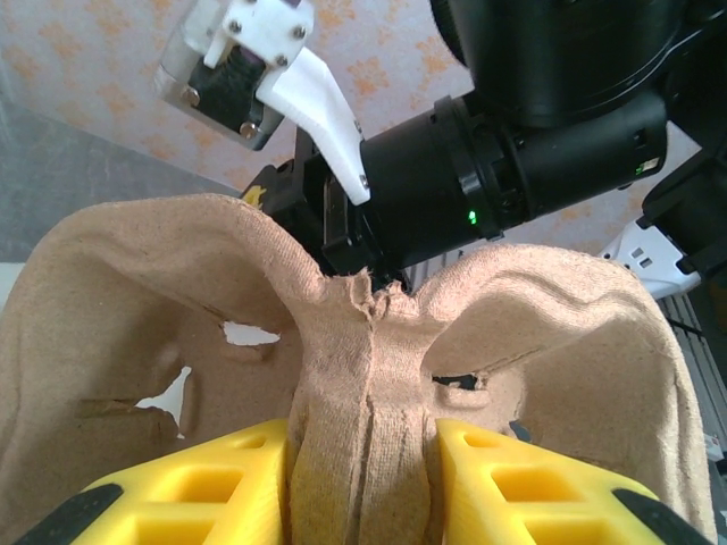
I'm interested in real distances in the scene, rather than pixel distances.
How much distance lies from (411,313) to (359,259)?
3.12 inches

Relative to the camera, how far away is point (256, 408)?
0.122m

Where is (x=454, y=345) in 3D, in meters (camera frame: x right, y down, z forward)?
(0.023, 0.017, 0.104)

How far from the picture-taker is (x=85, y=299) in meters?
0.112

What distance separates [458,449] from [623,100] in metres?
0.114

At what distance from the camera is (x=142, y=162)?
0.666 metres

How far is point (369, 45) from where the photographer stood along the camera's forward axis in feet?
1.823

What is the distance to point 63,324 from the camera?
112 mm

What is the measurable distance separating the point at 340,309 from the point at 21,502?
0.108 meters

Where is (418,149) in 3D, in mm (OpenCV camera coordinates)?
(22, -46, 164)

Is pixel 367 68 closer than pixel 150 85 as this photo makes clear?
Yes

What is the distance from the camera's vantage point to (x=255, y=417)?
4.81 inches

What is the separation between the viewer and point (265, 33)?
4.73 inches

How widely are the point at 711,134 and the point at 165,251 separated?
0.583ft

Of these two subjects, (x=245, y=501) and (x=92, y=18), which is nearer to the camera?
(x=245, y=501)

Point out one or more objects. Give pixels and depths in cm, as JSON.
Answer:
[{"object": "pulp cup carrier", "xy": [149, 308], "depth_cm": 12.1}]

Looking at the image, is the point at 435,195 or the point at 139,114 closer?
the point at 435,195

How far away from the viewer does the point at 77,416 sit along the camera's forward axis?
12.0 cm
